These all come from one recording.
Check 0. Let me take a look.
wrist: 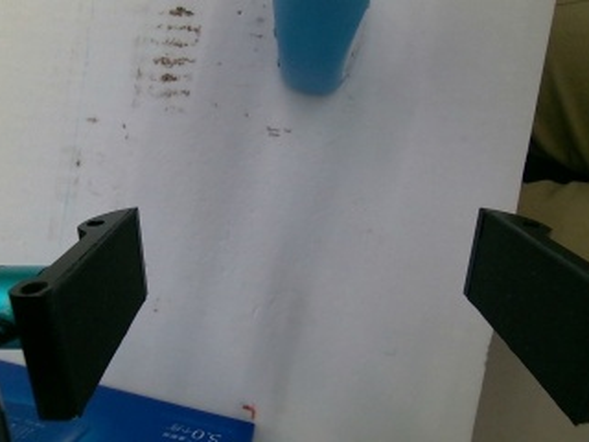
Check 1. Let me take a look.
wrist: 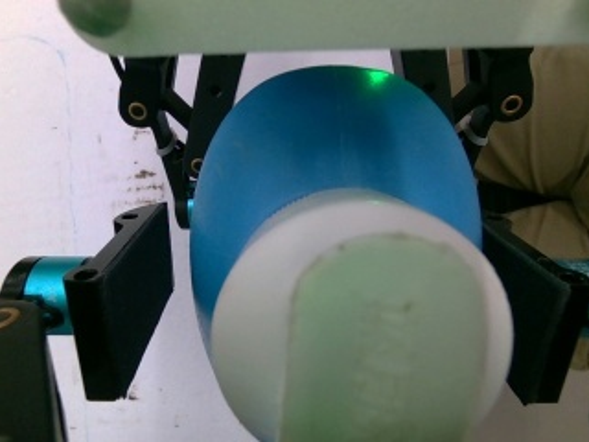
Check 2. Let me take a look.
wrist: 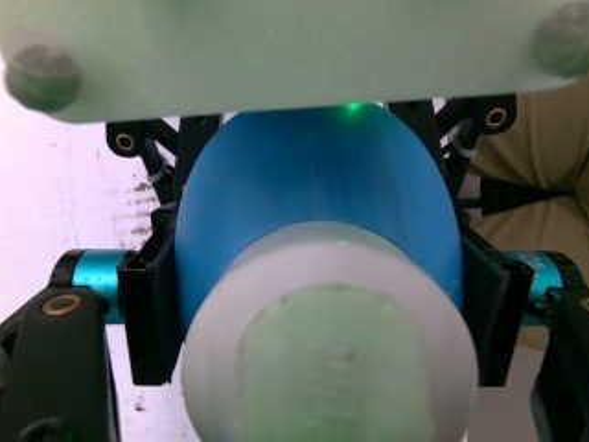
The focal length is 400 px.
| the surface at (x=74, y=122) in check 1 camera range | 310 millimetres. |
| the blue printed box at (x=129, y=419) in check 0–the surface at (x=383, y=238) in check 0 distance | 201 millimetres. |
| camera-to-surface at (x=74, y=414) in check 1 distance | 316 millimetres. |
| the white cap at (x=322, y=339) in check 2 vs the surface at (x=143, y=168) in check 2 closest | The white cap at (x=322, y=339) in check 2. |
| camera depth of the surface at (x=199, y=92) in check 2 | 51 millimetres. |
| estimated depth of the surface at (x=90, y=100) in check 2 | 51 millimetres. |
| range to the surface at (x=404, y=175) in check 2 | 82 millimetres. |
